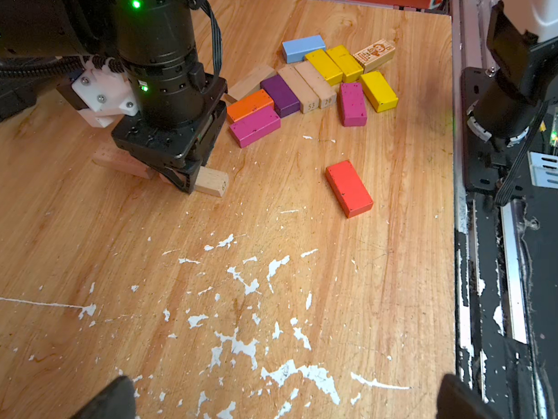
Input: Alignment to the spare blocks, two components please: lateral and vertical. In inches, please.
Output: Move the gripper 1.7 inches right and 2.1 inches up.
Input: Is the red block less than 30 inches from where the fingers end?
Output: Yep
Input: Along the tool's pointing axis, how far past the tip is the spare blocks, in inches?
Output: 15.4 inches along the approach axis.
